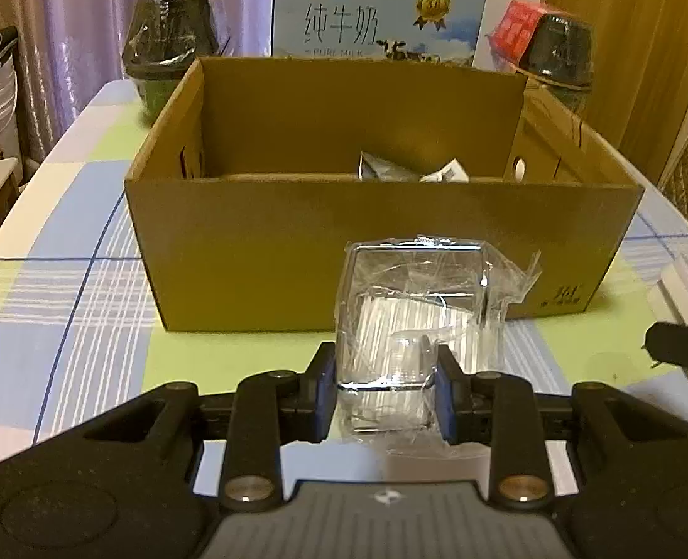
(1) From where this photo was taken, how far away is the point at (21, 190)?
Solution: about 1.272 m
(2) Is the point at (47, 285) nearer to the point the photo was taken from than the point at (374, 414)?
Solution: no
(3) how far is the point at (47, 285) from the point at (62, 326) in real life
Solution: about 0.055 m
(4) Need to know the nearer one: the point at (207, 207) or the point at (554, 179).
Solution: the point at (207, 207)
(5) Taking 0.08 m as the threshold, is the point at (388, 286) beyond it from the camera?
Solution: yes
